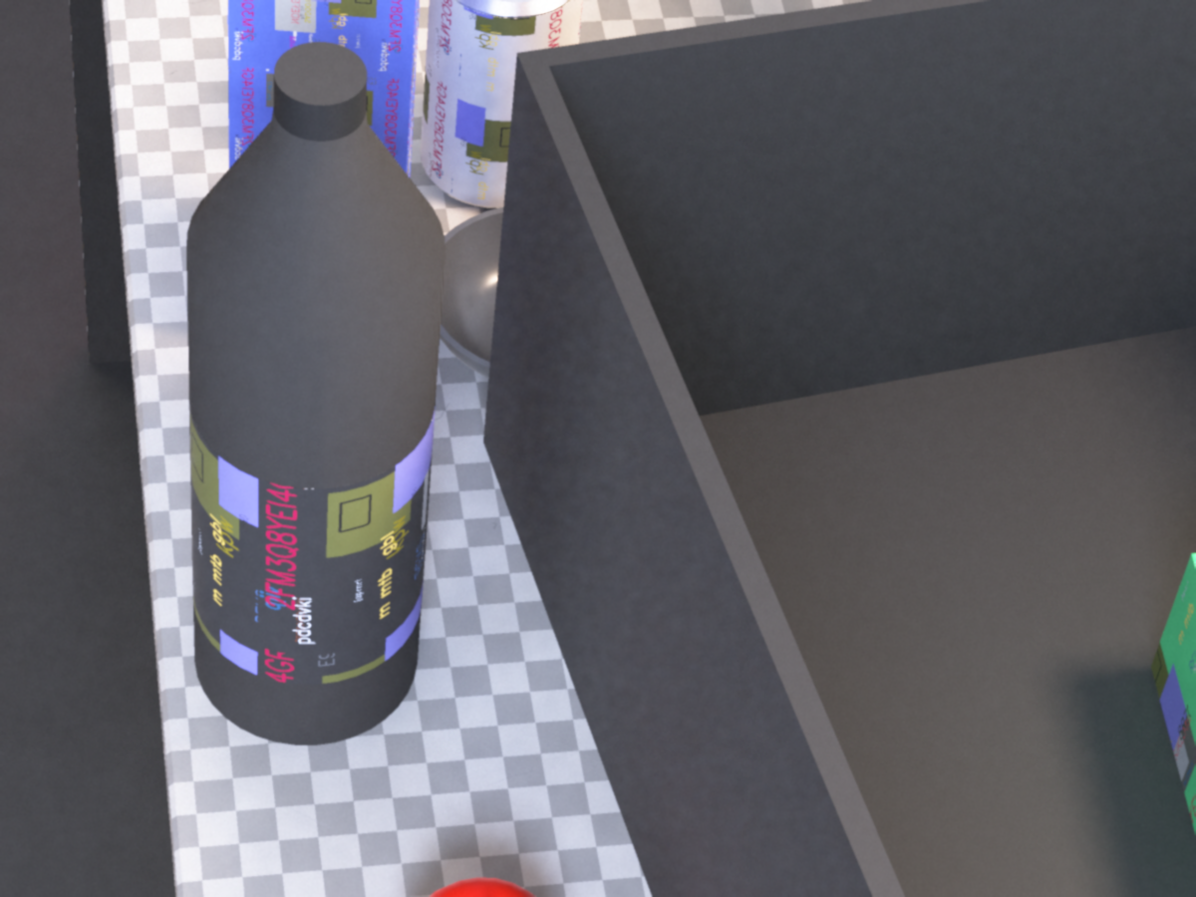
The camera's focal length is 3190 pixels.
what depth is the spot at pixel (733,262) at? about 4.2 feet
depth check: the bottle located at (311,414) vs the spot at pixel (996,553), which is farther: the spot at pixel (996,553)
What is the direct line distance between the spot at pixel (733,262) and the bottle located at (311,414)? about 0.9 feet
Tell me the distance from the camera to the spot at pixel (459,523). about 4.3 feet
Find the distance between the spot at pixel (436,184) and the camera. about 4.7 feet
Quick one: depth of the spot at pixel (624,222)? about 4.1 feet
